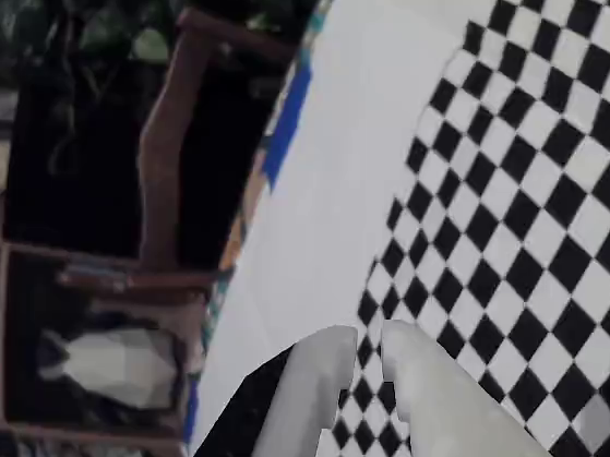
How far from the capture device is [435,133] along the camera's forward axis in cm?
34.2

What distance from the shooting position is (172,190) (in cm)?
78.4

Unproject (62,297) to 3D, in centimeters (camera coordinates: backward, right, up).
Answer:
(-134.5, -59.6, -16.6)

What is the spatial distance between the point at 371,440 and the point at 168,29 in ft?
2.409

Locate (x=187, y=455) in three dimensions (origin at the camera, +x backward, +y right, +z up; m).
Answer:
(-0.730, -0.159, -0.300)

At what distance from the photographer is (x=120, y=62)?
0.919 meters

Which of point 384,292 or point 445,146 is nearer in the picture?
point 445,146

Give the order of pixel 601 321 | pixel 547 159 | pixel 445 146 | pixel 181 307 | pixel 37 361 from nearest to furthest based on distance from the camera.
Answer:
pixel 601 321
pixel 547 159
pixel 445 146
pixel 37 361
pixel 181 307

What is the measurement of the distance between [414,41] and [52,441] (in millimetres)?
1136

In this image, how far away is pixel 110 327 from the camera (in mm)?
1337

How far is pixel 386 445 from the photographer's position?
1.135ft

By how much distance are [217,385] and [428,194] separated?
15.50 inches

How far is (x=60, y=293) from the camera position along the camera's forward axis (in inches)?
52.98

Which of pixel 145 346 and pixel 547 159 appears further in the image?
pixel 145 346

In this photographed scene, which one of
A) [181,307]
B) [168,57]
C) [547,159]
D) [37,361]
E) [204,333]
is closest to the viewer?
[547,159]

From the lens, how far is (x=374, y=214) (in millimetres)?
394

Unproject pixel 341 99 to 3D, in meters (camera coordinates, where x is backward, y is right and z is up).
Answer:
(-0.457, 0.027, 0.100)

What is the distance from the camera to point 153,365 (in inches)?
50.93

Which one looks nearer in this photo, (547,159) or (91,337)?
(547,159)

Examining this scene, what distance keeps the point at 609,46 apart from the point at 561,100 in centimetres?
4.0

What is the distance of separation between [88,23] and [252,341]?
0.623 metres

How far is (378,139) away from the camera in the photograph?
0.401 meters

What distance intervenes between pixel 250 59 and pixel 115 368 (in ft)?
2.487
